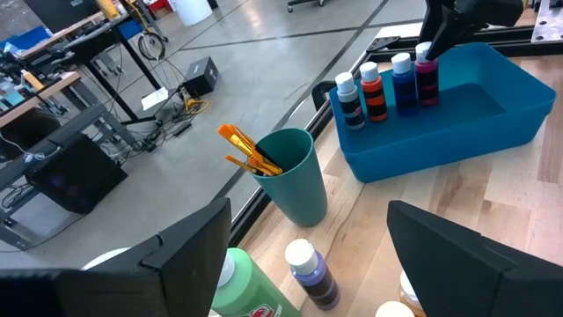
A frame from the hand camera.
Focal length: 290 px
[INFO] planar gripper move to the orange bottle located at column 372, row 82: 13.0 centimetres to the right and 1.9 centimetres up
[INFO] fingertip distance (the magenta bottle located at column 425, row 66): 42.3 centimetres
[INFO] the purple bottle located at column 310, row 269 z distance from camera: 26.0 centimetres
